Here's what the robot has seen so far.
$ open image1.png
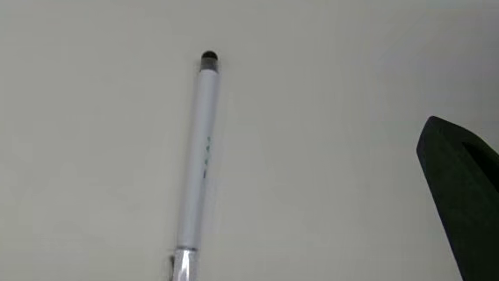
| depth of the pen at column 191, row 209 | 27.2 centimetres. |
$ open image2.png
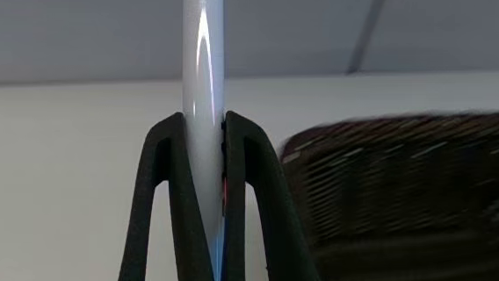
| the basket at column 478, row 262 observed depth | 41.6 centimetres. |
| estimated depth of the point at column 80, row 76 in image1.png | 28.8 centimetres. |
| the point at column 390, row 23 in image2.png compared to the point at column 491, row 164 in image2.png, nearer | The point at column 491, row 164 in image2.png. |
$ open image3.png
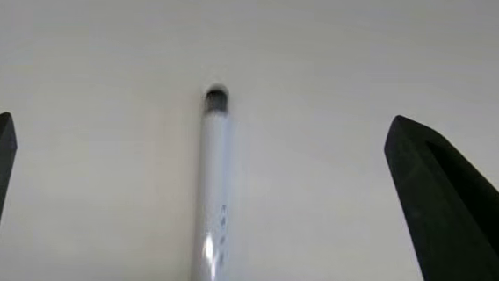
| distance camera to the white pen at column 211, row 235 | 21.6 centimetres. |
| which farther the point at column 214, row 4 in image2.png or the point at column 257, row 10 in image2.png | The point at column 257, row 10 in image2.png. |
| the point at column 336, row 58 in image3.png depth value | 24.9 centimetres. |
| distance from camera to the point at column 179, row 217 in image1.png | 27.0 centimetres. |
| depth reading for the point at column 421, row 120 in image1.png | 30.4 centimetres. |
